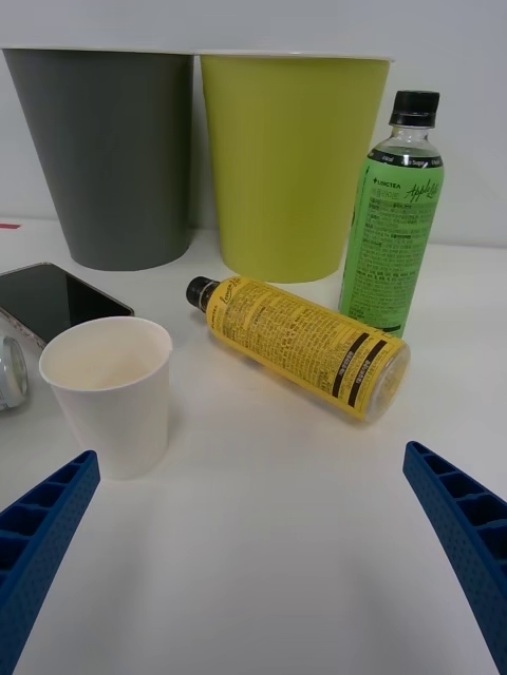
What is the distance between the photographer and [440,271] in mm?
540

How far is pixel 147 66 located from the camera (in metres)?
0.386

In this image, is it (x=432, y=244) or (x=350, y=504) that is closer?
(x=350, y=504)

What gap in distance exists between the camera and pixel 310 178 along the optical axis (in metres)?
0.421

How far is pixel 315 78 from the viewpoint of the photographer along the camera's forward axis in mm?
359

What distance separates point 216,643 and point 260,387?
18.2cm

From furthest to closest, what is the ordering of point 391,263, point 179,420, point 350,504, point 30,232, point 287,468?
point 30,232 → point 391,263 → point 179,420 → point 287,468 → point 350,504

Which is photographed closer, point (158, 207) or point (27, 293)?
point (27, 293)

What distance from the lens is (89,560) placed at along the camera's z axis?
0.219m

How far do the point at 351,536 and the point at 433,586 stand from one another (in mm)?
47

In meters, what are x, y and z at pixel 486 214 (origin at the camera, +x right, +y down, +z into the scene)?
(0.338, -0.179, 0.593)

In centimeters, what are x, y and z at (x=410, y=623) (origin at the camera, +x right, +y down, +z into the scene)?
(7.7, 13.8, 19.8)

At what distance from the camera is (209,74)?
398mm

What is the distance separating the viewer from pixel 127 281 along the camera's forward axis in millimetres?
491

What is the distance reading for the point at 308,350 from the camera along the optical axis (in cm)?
29.2

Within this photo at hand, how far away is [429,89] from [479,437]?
0.439 metres

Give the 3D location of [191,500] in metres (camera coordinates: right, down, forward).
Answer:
(-0.037, 0.098, 0.251)

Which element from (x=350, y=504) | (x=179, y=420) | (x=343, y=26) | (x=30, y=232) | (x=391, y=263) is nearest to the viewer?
(x=350, y=504)

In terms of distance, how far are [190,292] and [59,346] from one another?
16.5 centimetres

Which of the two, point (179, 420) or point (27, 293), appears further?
point (27, 293)

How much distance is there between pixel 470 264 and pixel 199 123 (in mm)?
409

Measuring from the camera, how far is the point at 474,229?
607 millimetres

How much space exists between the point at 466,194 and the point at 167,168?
41.5 cm
